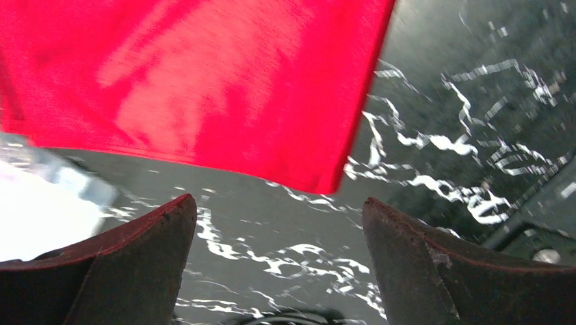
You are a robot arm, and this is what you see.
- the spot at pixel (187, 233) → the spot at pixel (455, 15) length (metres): 0.184
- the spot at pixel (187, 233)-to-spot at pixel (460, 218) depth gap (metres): 0.111
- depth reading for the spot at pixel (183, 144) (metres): 0.207
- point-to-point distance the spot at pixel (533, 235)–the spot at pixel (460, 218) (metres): 0.073
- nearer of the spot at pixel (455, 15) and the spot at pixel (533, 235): spot at pixel (455, 15)
